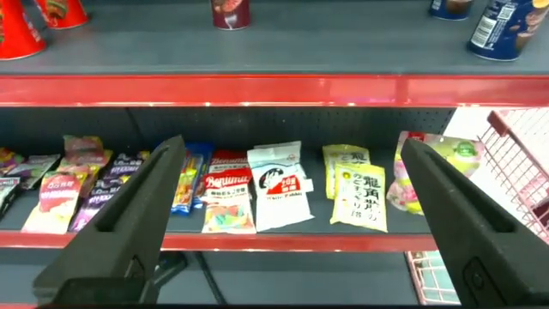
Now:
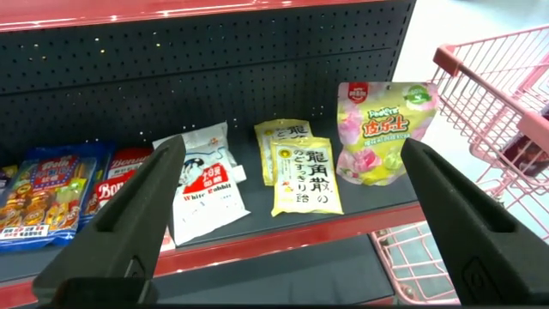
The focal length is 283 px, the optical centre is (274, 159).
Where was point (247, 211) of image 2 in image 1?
[312, 216]
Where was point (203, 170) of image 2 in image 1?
[282, 178]
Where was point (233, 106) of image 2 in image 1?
[309, 129]
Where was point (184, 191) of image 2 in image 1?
[267, 193]
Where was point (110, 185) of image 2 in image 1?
[214, 178]
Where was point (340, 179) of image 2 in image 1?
[389, 204]
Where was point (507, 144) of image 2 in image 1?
[538, 202]
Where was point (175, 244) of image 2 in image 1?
[256, 230]
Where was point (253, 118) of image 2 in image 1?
[323, 139]
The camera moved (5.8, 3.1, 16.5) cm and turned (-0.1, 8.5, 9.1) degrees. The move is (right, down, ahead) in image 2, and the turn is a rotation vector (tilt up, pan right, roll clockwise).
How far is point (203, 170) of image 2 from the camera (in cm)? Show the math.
Same point in image 1: (282, 178)
Lens distortion: small
Without the rotation = (282, 178) rotated by (0.1, -8.5, -9.1) degrees = (243, 179)
Parallax in x = 243 − 203 = 40 px
Pixels from centre = 243 − 274 = -31 px
Depth = (focal length × move right − pixels from centre × move ahead) ÷ parallax = (283 × 5.8 − (-31) × 16.5) ÷ 40 = (1641.4 − (-511.5)) ÷ 40 = 2152.9 ÷ 40 = 53.8 cm
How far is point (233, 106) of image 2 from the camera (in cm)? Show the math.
Same point in image 1: (309, 129)
Lens distortion: small
Without the rotation = (309, 129) rotated by (0.1, -8.5, -9.1) degrees = (262, 127)
Parallax in x = 262 − 233 = 29 px
Pixels from centre = 262 − 274 = -12 px
Depth = (focal length × move right − pixels from centre × move ahead) ÷ parallax = (283 × 5.8 − (-12) × 16.5) ÷ 29 = (1641.4 − (-198)) ÷ 29 = 1839.4 ÷ 29 = 63.4 cm
